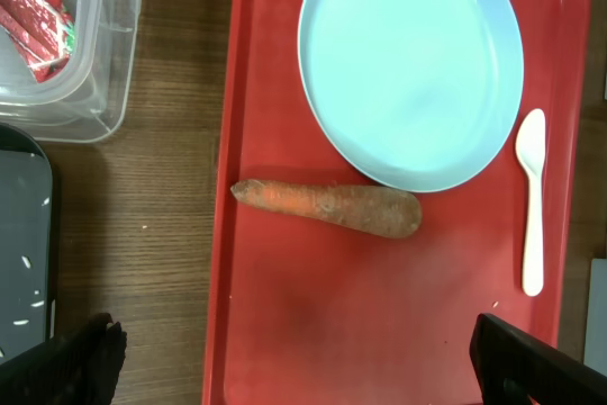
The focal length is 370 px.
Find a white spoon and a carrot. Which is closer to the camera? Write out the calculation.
White spoon: at (533, 131), depth ≈ 30.1 cm
Carrot: at (376, 209), depth ≈ 24.0 cm
Depths: 24.0 < 30.1
Answer: carrot
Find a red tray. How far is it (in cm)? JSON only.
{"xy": [345, 307], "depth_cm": 26.8}
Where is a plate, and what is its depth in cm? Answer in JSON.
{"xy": [413, 62], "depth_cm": 27.1}
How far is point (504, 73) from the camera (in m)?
0.29
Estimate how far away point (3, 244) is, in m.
0.20
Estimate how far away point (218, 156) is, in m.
0.24
